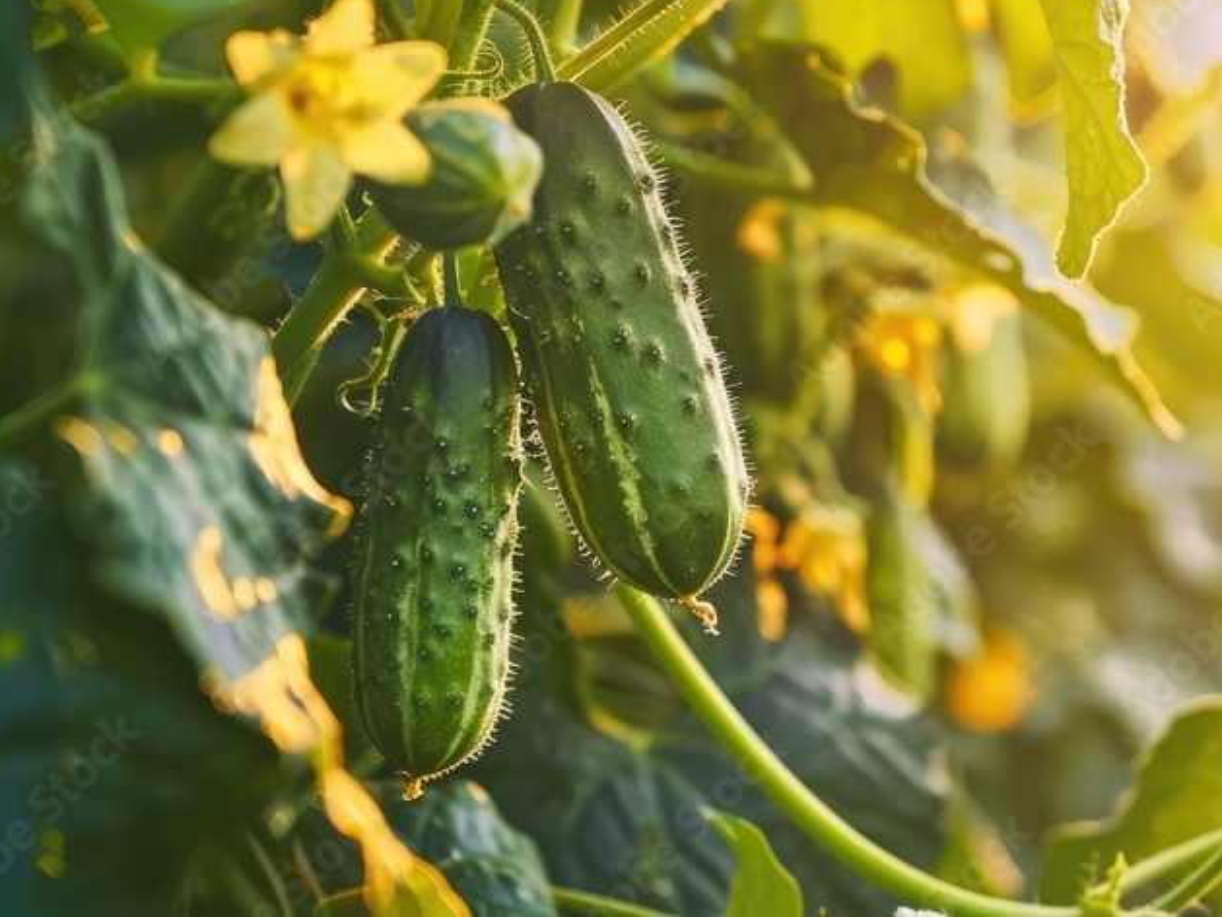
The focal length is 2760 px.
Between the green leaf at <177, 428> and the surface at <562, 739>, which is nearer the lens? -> The green leaf at <177, 428>.
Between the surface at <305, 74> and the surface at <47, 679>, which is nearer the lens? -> The surface at <305, 74>.
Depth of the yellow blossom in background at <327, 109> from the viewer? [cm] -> 50 centimetres.
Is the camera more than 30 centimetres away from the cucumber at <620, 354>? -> Yes.
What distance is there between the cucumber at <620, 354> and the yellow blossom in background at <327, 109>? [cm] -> 8 centimetres.
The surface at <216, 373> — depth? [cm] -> 57 centimetres.
